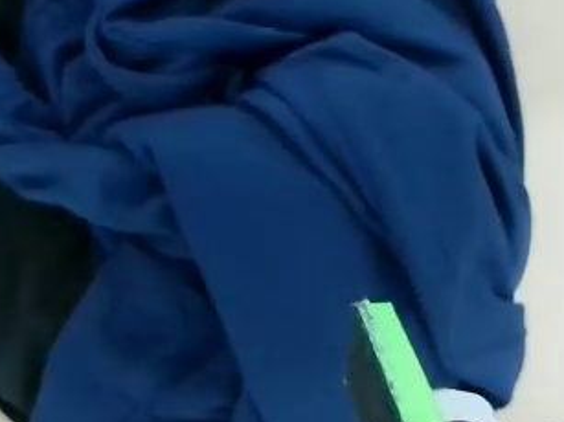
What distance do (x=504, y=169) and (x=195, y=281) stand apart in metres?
0.108

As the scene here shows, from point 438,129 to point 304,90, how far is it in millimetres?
41

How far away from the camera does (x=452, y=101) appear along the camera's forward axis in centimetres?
19.1

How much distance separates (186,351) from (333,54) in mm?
114

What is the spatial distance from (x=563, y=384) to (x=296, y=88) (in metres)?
0.258

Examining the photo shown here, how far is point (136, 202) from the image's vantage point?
0.187 meters

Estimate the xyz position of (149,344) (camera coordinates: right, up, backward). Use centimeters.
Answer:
(-4.7, -4.8, -23.4)

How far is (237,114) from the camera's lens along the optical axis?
18.5cm

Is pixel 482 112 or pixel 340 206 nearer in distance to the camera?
pixel 340 206

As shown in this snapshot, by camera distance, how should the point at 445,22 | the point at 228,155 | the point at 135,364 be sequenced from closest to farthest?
the point at 228,155 → the point at 445,22 → the point at 135,364

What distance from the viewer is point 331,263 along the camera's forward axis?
0.641 ft

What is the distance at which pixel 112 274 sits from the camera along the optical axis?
0.232 metres

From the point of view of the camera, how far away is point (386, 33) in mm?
198

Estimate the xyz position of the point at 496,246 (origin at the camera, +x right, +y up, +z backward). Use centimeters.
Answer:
(6.8, -1.2, -20.4)

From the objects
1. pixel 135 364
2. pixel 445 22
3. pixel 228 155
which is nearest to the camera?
pixel 228 155

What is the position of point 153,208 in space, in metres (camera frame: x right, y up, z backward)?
(-0.036, 0.001, -0.187)

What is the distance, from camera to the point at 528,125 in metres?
0.308

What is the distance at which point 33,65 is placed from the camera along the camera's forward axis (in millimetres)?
220

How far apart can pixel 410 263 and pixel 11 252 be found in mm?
159

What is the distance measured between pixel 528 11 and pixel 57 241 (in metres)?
0.236

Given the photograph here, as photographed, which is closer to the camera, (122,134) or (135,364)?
(122,134)

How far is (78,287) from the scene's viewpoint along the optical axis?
0.837ft

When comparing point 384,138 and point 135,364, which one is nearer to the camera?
point 384,138
